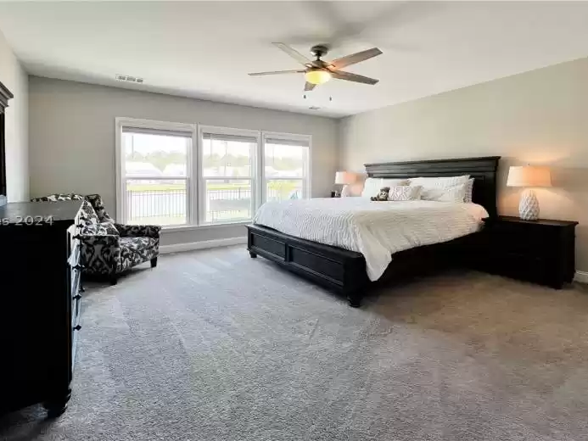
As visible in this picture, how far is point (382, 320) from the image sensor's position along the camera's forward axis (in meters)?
2.87

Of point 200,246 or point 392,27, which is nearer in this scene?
point 392,27

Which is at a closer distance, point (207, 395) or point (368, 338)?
point (207, 395)

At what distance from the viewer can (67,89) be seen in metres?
4.83

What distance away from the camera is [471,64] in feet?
12.9

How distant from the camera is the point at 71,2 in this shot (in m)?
2.77

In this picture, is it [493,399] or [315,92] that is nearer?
[493,399]

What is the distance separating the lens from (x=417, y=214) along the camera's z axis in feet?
12.4

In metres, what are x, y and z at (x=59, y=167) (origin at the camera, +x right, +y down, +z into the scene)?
(-3.14, -0.71, 4.86)

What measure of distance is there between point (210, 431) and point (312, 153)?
6034 millimetres

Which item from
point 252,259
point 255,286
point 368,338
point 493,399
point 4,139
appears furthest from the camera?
point 252,259

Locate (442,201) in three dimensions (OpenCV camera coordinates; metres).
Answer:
(2.07, -0.27, 4.72)

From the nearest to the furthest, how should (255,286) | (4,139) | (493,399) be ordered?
(493,399) → (4,139) → (255,286)

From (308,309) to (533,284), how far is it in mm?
2636

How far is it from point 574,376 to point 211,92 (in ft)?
17.4

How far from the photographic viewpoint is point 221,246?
6.12 meters

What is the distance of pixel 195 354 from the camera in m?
2.33

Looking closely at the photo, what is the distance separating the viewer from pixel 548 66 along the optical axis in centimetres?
396

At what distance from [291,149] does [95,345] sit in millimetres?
5190

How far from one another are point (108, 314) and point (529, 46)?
15.5ft

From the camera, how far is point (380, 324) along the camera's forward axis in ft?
9.13

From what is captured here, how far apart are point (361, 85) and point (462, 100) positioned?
59.6 inches

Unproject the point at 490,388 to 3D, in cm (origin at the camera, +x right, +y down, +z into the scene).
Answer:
(108, 93, 186)
